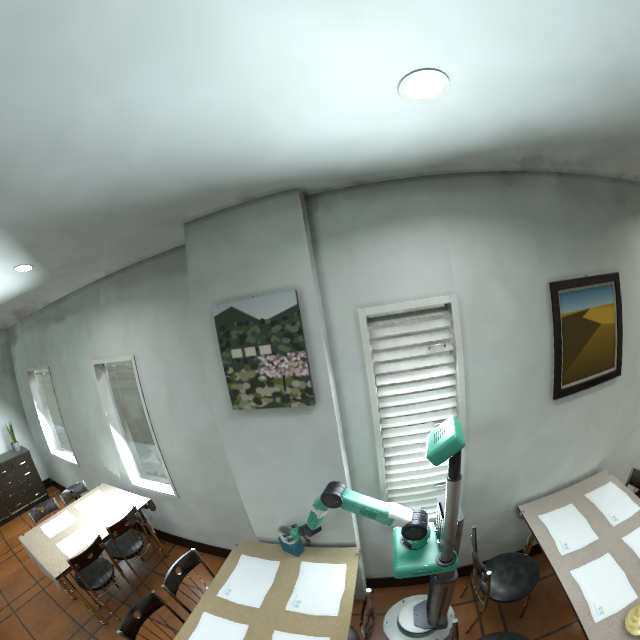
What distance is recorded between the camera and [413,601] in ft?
3.66

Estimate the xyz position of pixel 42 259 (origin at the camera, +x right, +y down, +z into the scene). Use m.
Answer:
(-1.615, -0.352, 1.034)

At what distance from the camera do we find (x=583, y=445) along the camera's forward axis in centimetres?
109.1

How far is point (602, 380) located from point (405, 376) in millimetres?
1287

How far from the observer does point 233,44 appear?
351mm

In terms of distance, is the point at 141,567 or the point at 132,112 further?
the point at 141,567

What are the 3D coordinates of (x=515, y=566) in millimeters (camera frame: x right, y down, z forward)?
(1144, 1443, 889)

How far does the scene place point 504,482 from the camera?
1.21m

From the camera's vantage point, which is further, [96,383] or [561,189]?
[96,383]

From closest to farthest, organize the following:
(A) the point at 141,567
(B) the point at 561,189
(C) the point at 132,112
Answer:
(C) the point at 132,112 → (B) the point at 561,189 → (A) the point at 141,567

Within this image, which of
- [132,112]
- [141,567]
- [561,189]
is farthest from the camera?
[141,567]

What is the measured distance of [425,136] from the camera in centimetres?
82.3

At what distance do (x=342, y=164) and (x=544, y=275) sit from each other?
3.741 feet

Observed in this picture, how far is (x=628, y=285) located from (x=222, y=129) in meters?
2.25

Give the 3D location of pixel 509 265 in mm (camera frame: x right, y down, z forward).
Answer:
(932, -268, 1145)

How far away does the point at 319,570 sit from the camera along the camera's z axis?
109.2 cm

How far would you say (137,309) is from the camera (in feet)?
5.82

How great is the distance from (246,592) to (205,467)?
3.322 ft

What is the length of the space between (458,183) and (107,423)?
3217mm

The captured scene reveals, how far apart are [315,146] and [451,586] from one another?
2.04m

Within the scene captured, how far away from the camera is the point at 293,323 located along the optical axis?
3.956 feet

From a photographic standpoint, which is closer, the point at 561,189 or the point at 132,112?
the point at 132,112

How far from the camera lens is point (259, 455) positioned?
132.8cm
